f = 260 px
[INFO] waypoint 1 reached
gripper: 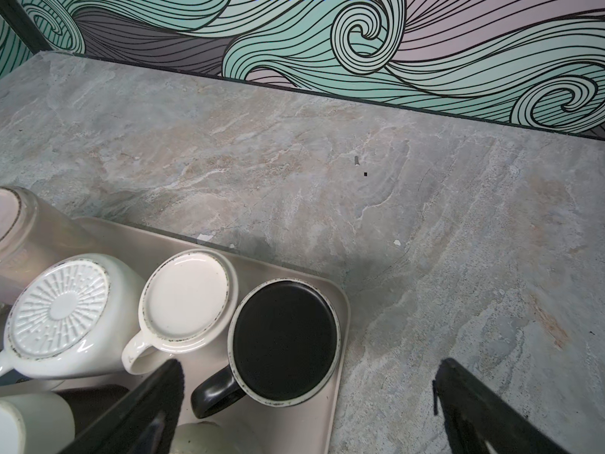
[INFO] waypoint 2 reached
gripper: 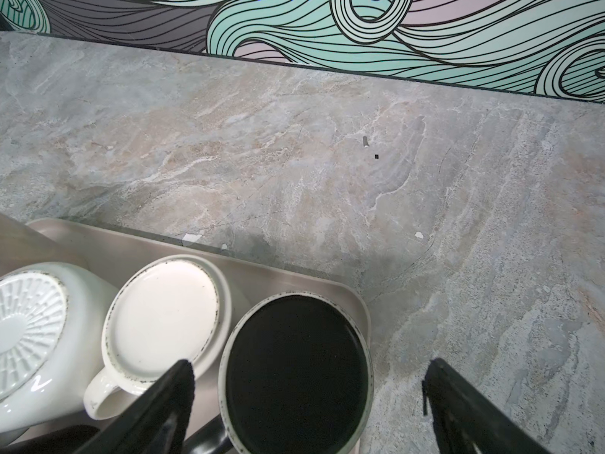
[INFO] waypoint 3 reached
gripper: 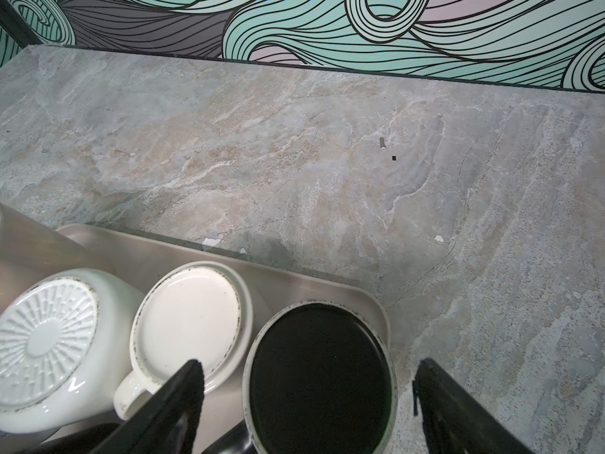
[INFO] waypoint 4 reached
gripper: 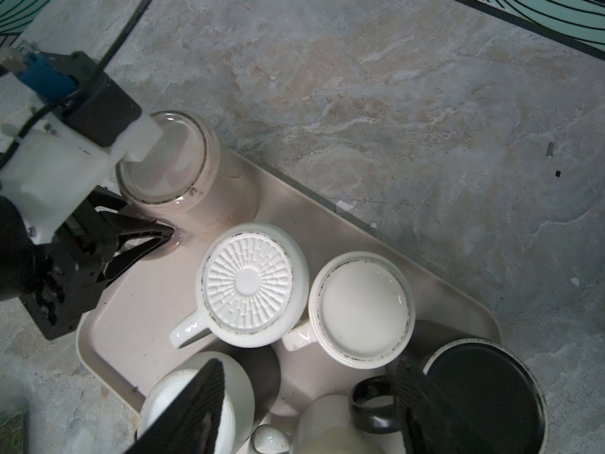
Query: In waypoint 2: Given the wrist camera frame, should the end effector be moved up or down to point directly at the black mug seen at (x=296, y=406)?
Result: down
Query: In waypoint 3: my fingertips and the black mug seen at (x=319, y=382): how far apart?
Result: roughly 45 mm
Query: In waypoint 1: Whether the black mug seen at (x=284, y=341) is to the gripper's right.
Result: no
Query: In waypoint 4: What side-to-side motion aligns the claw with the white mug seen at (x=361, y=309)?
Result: 43 mm right
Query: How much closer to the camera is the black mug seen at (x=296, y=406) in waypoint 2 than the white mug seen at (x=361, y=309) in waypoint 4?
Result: 71 mm
